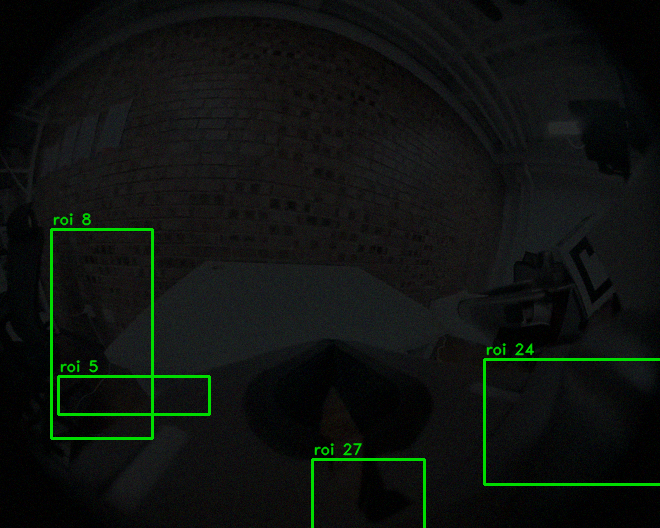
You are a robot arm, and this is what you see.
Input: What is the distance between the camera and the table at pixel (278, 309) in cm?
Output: The depth is 36.4 cm.
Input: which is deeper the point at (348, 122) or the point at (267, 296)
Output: The point at (348, 122) is the farther one.
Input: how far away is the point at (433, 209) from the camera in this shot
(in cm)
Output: 103.5 cm or so.
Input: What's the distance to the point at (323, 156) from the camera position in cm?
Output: That's 68.4 cm.
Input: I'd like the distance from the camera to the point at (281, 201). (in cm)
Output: About 68.2 cm from the camera.
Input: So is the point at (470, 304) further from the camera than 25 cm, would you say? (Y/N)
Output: N.
